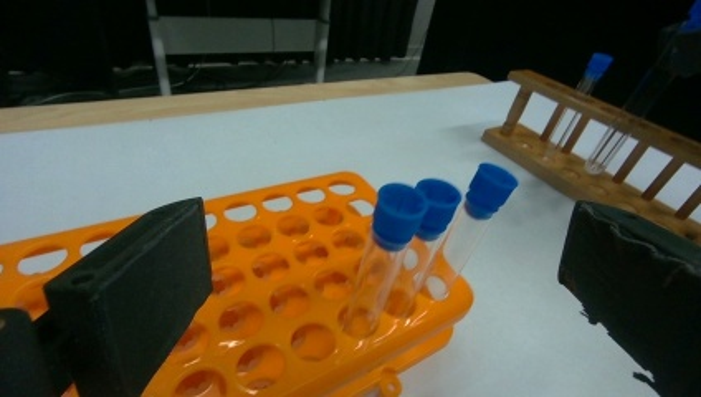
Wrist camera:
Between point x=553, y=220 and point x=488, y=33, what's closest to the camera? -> point x=553, y=220
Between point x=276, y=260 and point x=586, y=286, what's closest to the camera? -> point x=586, y=286
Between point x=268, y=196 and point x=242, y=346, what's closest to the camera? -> point x=242, y=346
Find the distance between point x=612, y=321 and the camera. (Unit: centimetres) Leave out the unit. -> 7.1
